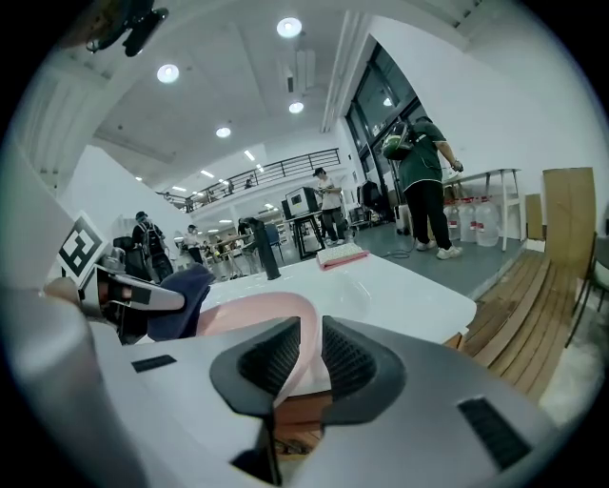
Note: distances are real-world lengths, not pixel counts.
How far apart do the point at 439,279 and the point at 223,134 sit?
23.433 feet

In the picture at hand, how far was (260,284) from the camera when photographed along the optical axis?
424 mm

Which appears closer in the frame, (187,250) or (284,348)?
(284,348)

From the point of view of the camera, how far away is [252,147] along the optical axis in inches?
199.09

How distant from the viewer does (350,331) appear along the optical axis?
0.074m

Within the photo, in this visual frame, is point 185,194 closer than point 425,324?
No

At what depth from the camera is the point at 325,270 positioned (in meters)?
0.395

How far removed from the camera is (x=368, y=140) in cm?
378.3

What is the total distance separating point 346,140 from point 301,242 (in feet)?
15.075

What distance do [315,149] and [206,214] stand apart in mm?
5409

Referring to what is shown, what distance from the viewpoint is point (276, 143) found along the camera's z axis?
517.5 cm

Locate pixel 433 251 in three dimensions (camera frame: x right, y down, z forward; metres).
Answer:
(1.548, 0.048, 1.448)

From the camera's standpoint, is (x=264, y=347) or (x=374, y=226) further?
(x=374, y=226)

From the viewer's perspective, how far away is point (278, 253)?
355.3cm

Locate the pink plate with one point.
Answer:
(256, 310)

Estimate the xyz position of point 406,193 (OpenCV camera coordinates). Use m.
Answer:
(1.052, -0.578, 1.306)

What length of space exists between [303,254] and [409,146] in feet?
7.594

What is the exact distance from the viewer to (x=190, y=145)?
4048 millimetres
